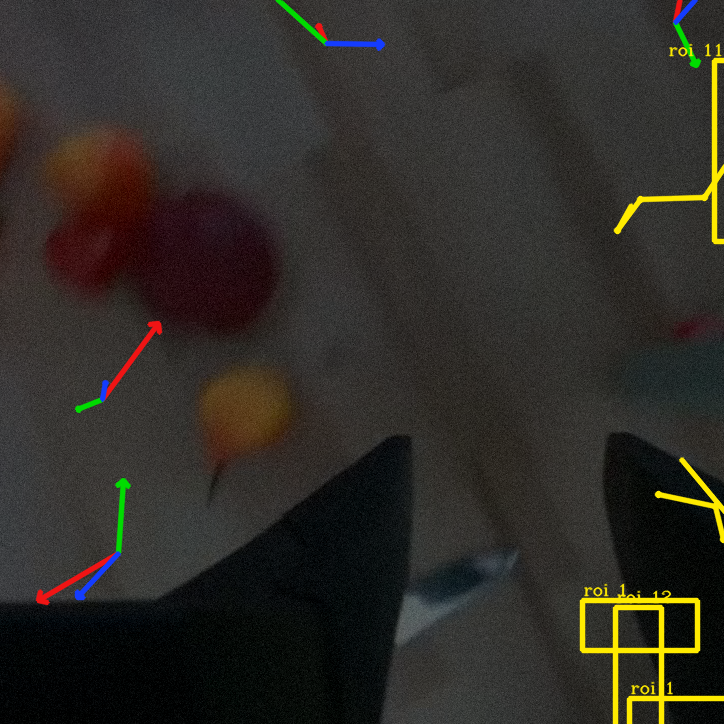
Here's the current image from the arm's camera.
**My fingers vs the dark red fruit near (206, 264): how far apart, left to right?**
left by 8.8 centimeters

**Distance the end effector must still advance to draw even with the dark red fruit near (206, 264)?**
approx. 9.9 centimeters

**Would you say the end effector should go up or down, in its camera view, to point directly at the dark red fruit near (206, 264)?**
up

